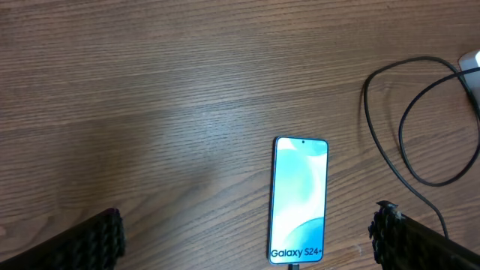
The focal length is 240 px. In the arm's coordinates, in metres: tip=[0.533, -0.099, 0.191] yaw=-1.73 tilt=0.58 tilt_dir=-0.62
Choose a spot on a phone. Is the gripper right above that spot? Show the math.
Phone: at (301, 154)
Where the gripper would land: (192, 174)
Error right in the picture ≈ 0.135 m
Error up in the picture ≈ 0.024 m
Picture right, in the arm's axes = (cos(yaw), sin(yaw)) = (cos(-1.73), sin(-1.73)) = (-0.159, -0.987)
Picture up, in the arm's axes = (-sin(yaw), cos(yaw)) = (0.987, -0.159)
Move = error right × picture right + error up × picture up = 0.135 × (-0.159, -0.987) + 0.024 × (0.987, -0.159) = (0.002, -0.137) m
Target = tip + move = (0.533, -0.099) + (0.002, -0.137) = (0.535, -0.236) m
Distance to move = √(0.002² + (-0.137)²) = 0.137 m
Lined up (within 0.02 m)? 0.137 ≥ 0.02, so no
